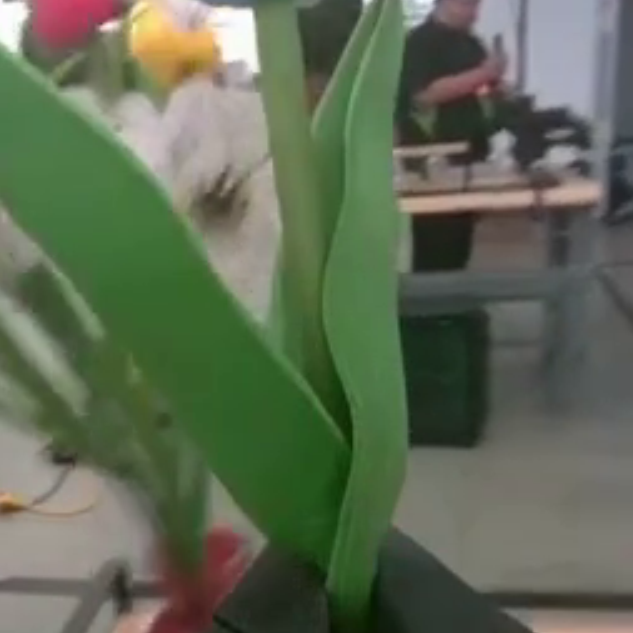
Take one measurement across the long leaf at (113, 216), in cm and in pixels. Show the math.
Physical size ≈ 1.4 cm
Endpoints: (57, 261), (155, 184)
Size in the image = √((155 − 57)² + (261 − 184)²) = 125 px
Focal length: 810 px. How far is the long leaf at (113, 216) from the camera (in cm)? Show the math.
Depth = focal length × physical size / size in the image = 810 × 1.4 / 125 = 9.1 cm
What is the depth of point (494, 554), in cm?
221.9
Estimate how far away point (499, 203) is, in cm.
270.0
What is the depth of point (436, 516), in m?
2.425
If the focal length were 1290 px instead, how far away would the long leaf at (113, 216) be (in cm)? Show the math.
Depth = focal length × physical size / size in the image = 1290 × 1.4 / 125 = 14.4 cm
